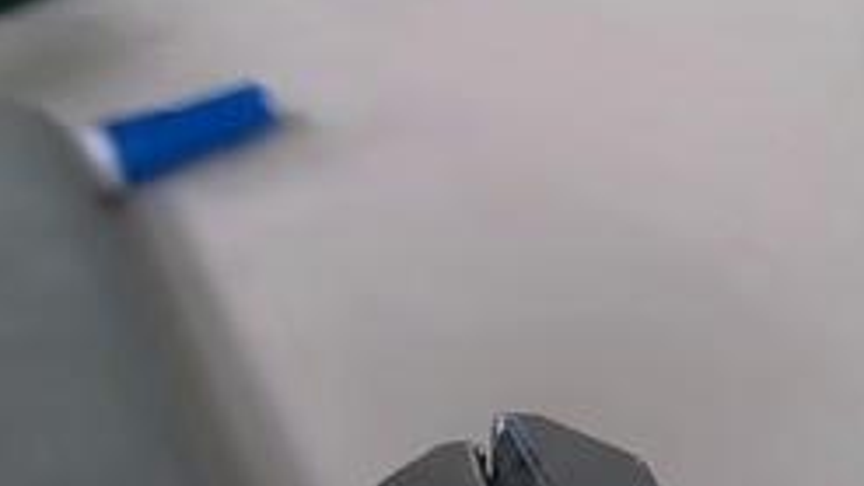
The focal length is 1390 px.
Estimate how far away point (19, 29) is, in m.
0.316
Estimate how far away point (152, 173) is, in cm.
26.2
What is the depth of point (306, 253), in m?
0.242
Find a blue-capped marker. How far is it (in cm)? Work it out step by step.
Location: (148, 145)
Opposite edges: (87, 164), (275, 107)
Size in the image = sqrt((275 - 87)^2 + (164 - 107)^2) = 196 px
Physical size ≈ 3.7 cm
Depth = focal length * physical size / size in the image = 1390 * 3.7 / 196 = 26.2 cm
